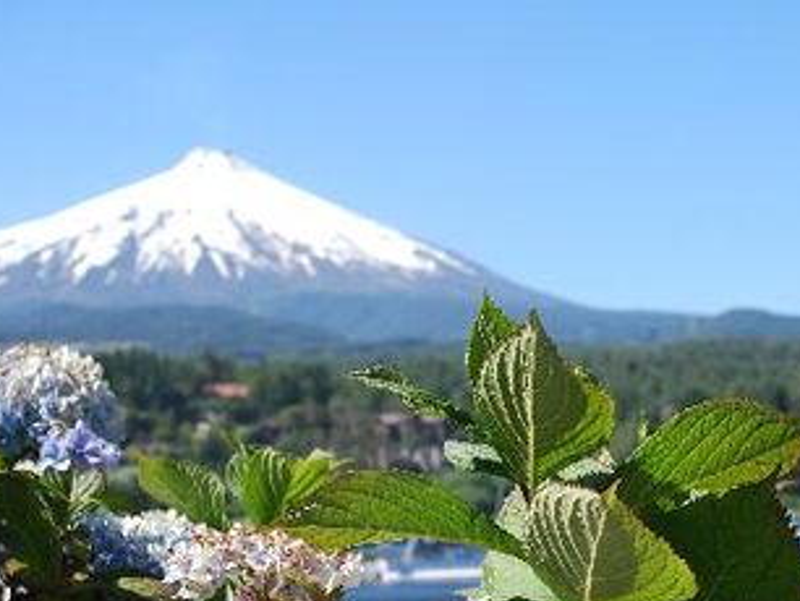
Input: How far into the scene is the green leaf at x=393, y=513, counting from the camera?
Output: roughly 1.601 metres
